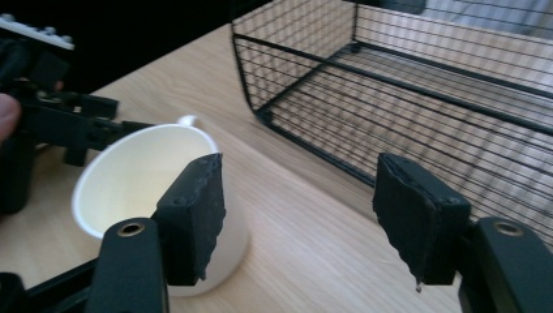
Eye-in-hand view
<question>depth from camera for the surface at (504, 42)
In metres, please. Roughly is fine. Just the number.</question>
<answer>0.36</answer>
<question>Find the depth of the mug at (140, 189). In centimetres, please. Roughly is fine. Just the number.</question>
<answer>20</answer>
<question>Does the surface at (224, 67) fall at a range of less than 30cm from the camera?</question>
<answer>No</answer>
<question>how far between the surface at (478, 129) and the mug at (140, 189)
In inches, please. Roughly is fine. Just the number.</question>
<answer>12</answer>
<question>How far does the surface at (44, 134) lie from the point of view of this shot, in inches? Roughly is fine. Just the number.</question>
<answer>9</answer>
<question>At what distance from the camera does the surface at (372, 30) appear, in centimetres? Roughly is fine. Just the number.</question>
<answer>42</answer>
